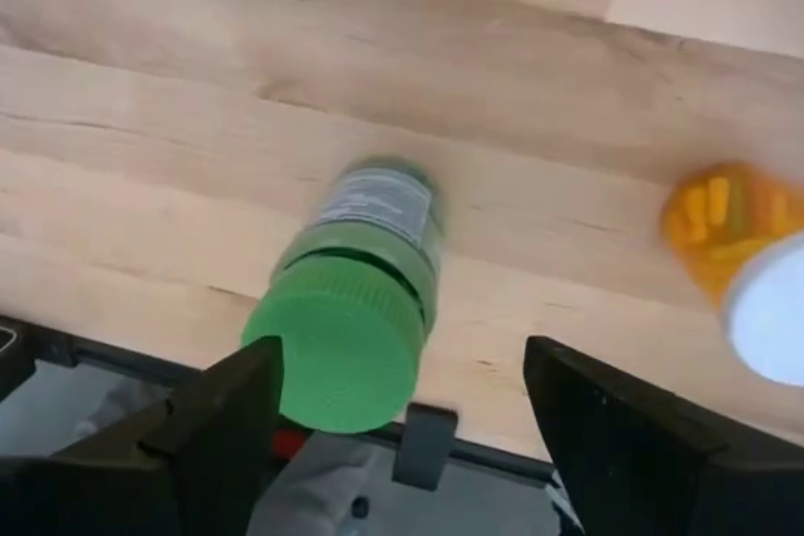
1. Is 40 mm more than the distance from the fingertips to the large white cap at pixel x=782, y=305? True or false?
False
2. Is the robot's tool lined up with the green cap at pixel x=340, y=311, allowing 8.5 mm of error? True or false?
False
